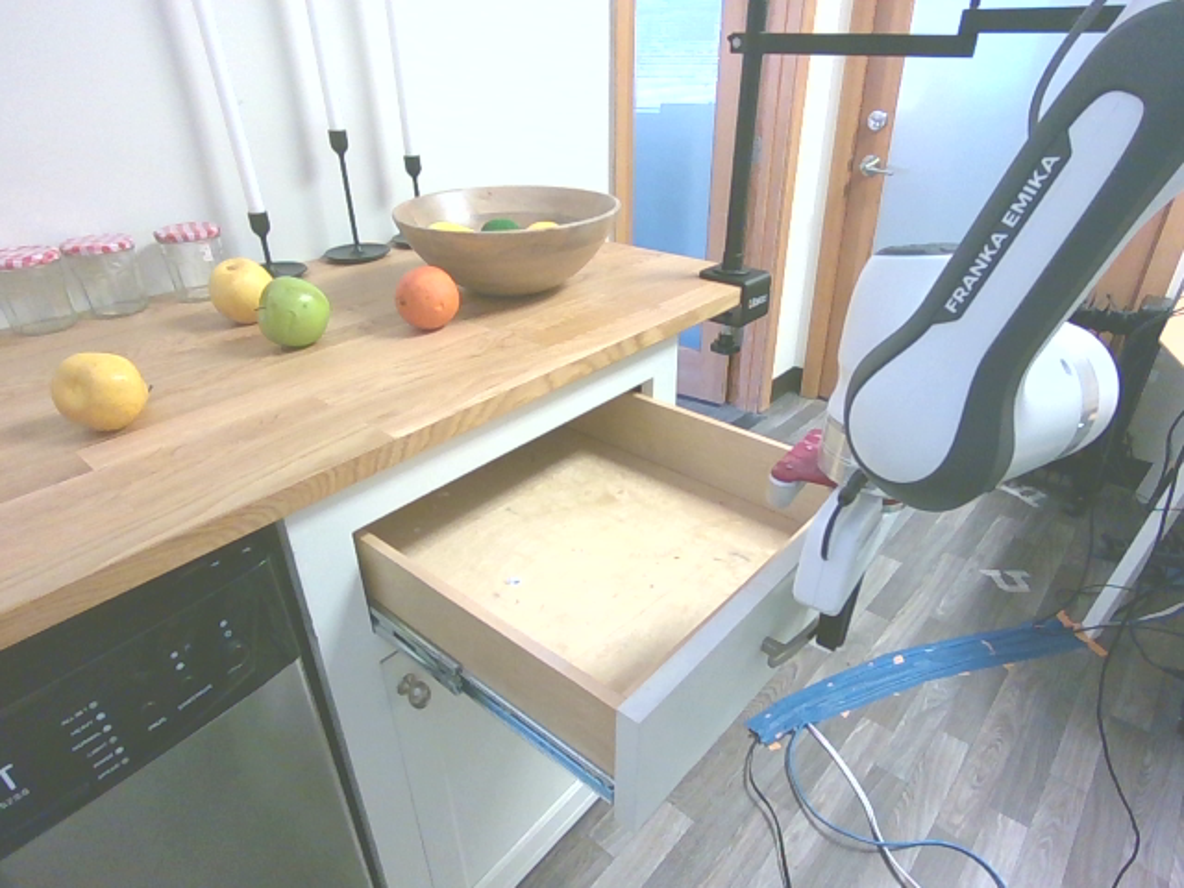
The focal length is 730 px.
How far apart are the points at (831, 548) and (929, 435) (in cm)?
14.4
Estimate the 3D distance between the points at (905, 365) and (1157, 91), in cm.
15.5
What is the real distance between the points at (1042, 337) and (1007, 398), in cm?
3.3
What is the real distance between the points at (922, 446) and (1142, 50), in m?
0.20
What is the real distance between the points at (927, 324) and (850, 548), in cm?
18.2
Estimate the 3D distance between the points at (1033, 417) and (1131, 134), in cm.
13.8
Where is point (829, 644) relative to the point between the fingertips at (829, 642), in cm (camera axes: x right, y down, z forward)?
-0.3, -0.1, -0.8
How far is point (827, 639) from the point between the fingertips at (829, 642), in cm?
1.3
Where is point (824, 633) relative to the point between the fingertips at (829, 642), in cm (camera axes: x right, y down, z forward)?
-0.8, -1.1, -1.0
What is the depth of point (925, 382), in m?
0.39
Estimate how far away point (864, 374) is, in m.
0.43
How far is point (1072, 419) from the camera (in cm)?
41.2
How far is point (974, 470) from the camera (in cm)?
38.2
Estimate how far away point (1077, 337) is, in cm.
43.3
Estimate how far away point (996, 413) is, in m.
0.37
